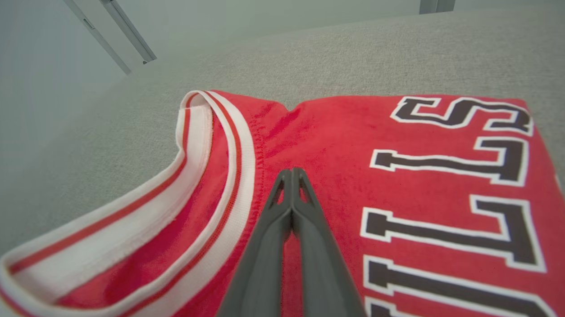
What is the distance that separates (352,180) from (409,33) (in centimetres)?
22.1

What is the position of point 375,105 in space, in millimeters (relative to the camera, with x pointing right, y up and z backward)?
(54, 31, -127)

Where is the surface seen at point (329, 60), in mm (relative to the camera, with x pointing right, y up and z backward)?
(51, 107, -239)

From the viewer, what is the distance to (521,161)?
0.090 m

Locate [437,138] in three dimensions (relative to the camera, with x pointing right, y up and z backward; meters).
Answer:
(0.076, 0.010, -0.107)

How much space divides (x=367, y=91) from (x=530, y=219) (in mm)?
135

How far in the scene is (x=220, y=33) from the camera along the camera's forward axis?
0.734 metres

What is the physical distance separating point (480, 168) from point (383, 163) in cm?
3.9

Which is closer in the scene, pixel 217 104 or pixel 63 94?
pixel 217 104

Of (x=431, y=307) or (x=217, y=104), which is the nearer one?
(x=431, y=307)

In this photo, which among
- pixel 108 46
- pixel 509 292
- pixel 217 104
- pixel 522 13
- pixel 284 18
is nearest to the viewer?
pixel 509 292

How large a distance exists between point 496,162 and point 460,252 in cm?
4.4

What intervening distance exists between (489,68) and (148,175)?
0.304 metres

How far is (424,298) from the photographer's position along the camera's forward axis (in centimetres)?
7.7

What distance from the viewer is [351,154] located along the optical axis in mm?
114

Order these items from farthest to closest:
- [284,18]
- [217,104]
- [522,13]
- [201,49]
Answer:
[284,18] → [201,49] → [522,13] → [217,104]

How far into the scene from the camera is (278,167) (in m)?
0.127

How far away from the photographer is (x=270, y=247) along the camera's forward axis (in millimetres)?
66

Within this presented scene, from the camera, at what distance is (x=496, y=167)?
91mm

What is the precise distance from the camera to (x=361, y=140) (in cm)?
11.7

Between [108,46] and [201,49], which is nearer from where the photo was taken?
[201,49]

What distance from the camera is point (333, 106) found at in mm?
136

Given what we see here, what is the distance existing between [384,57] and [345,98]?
115mm
